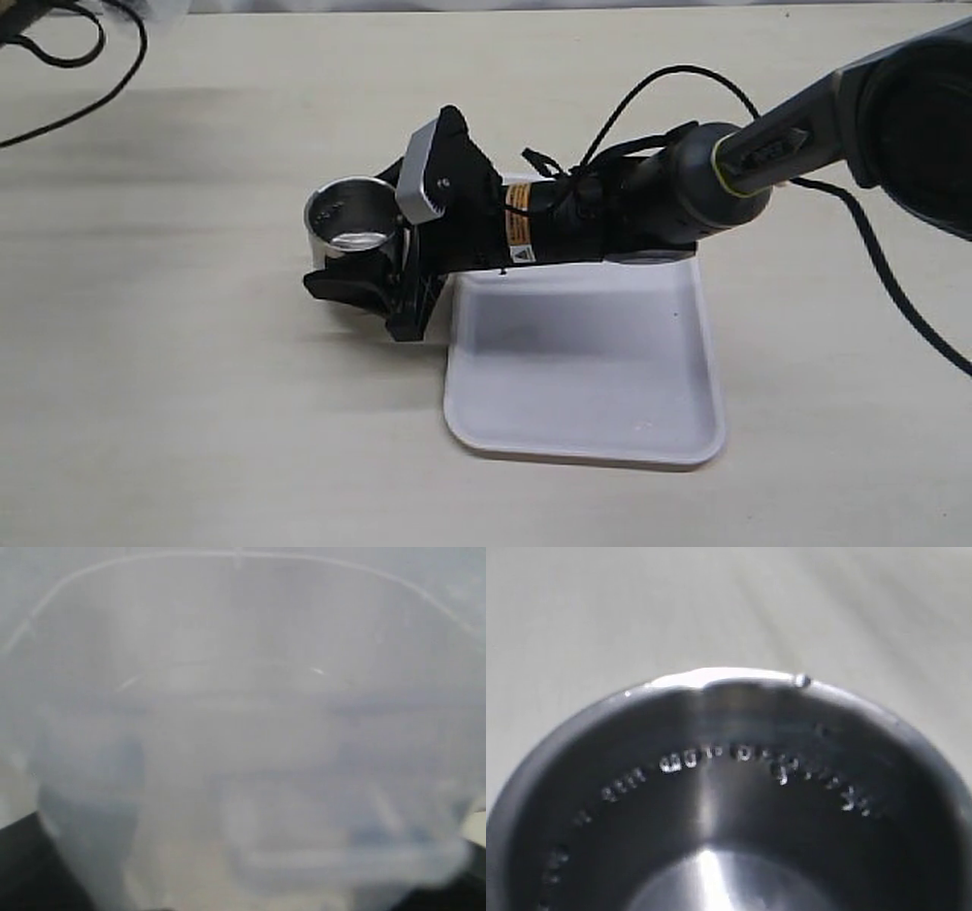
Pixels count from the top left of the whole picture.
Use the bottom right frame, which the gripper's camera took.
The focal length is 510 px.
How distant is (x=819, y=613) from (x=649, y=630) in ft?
0.382

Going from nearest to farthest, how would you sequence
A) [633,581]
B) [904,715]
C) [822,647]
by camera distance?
[904,715] → [822,647] → [633,581]

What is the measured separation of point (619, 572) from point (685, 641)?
118mm

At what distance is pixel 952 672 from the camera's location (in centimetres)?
29.4

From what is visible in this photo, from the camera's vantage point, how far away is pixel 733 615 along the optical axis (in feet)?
1.134

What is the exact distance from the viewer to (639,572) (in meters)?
0.396

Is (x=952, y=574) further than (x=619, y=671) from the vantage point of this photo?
Yes

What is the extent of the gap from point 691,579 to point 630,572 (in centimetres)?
5.1

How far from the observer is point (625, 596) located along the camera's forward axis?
366 mm

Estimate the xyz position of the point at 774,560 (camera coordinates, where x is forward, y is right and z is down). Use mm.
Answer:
(420, 38, -140)

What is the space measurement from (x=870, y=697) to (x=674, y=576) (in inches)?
7.70

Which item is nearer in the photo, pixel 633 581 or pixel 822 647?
pixel 822 647

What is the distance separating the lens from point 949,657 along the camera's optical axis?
1.009 feet

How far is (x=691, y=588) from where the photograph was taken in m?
0.376

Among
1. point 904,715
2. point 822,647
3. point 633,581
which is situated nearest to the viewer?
point 904,715

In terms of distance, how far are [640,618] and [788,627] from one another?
10.0 centimetres

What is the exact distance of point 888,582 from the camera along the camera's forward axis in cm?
38.6

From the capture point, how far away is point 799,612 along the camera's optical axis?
1.146 feet

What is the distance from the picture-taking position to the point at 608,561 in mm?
414

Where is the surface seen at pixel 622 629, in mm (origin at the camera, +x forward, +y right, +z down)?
(329, -70, -66)

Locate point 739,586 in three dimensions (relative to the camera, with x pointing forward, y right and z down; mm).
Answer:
(380, 8, -107)

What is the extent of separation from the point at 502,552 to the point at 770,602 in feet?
0.782

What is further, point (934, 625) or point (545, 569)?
point (545, 569)
